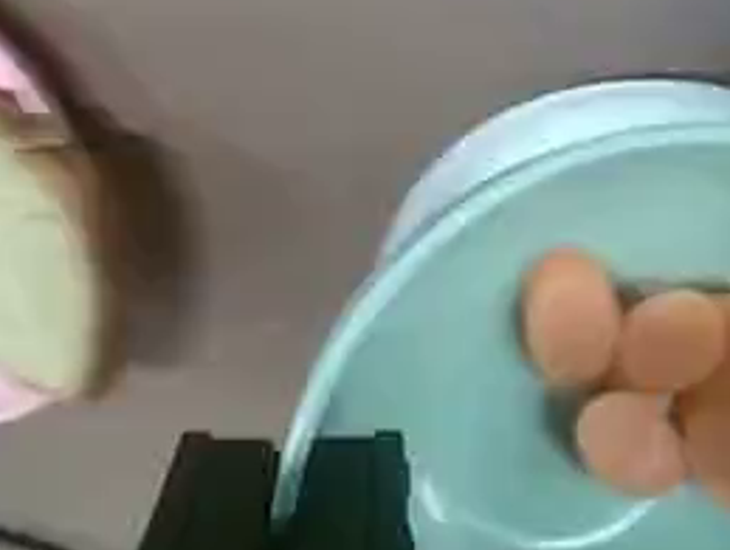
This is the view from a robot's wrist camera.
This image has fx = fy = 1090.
1. If you stretched a string from point x=263, y=187 straight to point x=443, y=74, how long would it be?
~8.6cm.
2. How far away from the viewer does point x=263, y=187 sit?
~39.7cm.
3. what depth is point x=483, y=1 at
~33.1cm.
4. Judging by depth only, is point x=260, y=390 nearer to the viewer than point x=711, y=52? True or false?
False.
5. Now find how far point x=147, y=348 is from point x=483, y=1.
~21.0cm.
6. Is the camera closer to point x=147, y=348 than to point x=443, y=74? True or false?
False.
